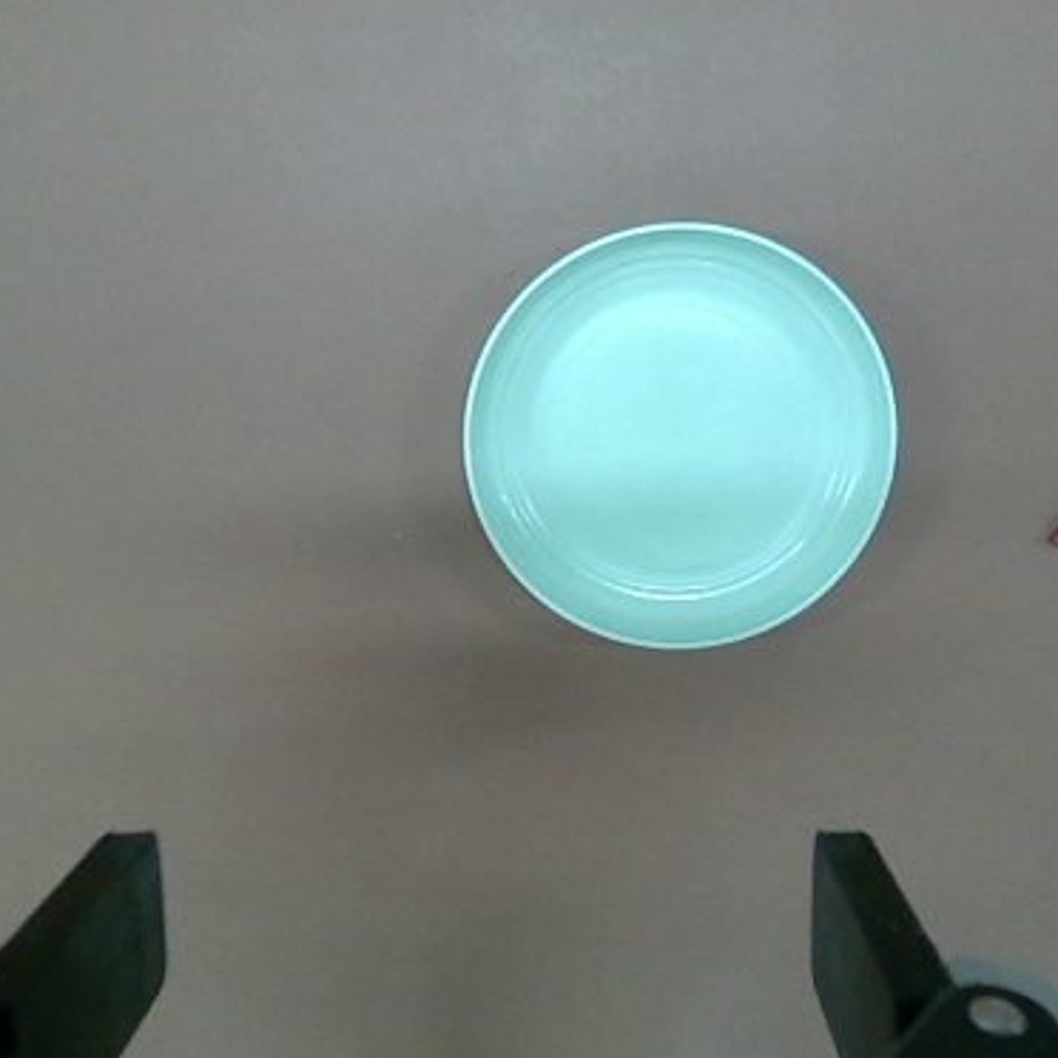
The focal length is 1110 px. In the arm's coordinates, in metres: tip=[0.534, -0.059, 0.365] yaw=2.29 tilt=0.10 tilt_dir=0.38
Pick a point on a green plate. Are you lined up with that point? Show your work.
Green plate: at (681, 428)
Spot straight below the gripper: (564, 429)
Error right in the picture: about 0.055 m
Error up in the picture: about -0.001 m
Picture right, in the arm's axes = (cos(yaw), sin(yaw)) = (cos(2.29), sin(2.29)) = (-0.659, 0.752)
Picture up, in the arm's axes = (-sin(yaw), cos(yaw)) = (-0.752, -0.659)
Move = error right * picture right + error up * picture up = 0.055 * (-0.659, 0.752) + (-0.001) * (-0.752, -0.659) = (-0.035, 0.042) m
New position = tip + move = (0.534, -0.059) + (-0.035, 0.042) = (0.499, -0.017) m
Distance to move = sqrt((-0.035)^2 + 0.042^2) = 0.055 m
Lined up (within 0.02 m)? 0.055 >= 0.02, so no
